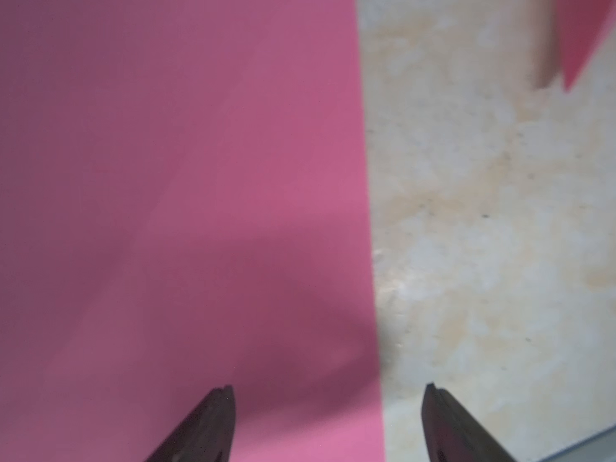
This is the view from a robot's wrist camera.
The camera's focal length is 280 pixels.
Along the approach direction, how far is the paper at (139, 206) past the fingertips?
1.5 centimeters
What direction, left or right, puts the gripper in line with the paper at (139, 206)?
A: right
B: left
B
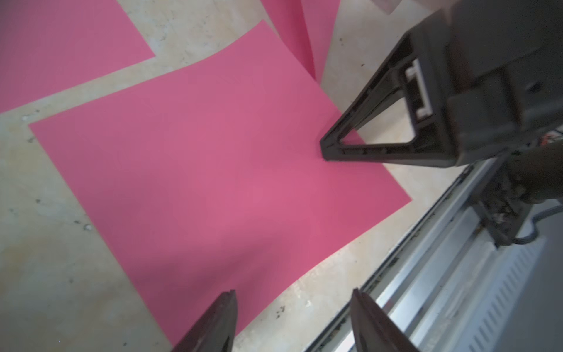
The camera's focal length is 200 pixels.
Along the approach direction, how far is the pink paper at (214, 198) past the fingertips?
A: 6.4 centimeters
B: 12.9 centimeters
A
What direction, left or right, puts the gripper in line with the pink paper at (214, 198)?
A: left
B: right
A
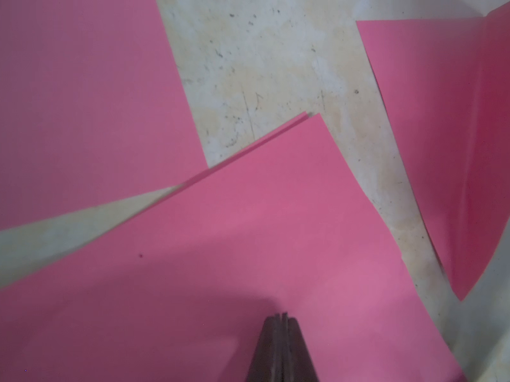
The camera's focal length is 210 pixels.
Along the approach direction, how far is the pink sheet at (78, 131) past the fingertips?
1.2 centimeters
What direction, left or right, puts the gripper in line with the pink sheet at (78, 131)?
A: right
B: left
B
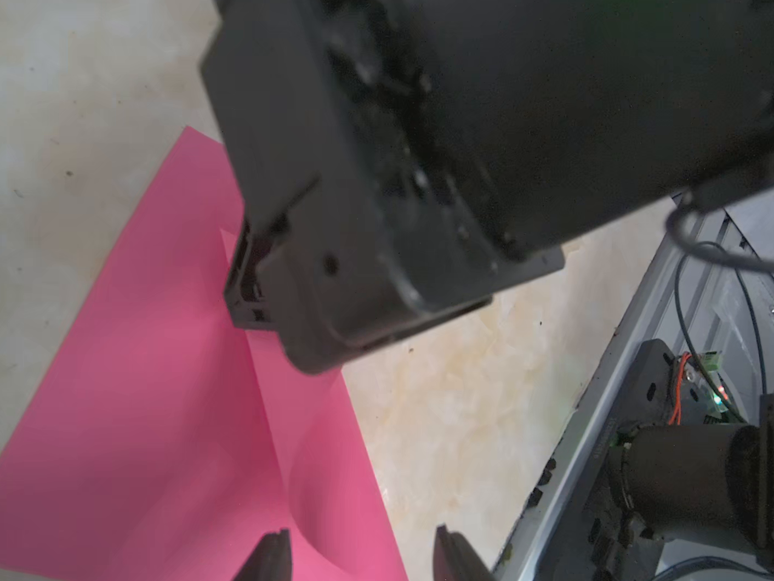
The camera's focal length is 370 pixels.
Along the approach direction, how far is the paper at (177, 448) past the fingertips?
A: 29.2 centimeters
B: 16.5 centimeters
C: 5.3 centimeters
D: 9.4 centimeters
C
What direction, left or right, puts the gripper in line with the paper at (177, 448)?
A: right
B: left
B
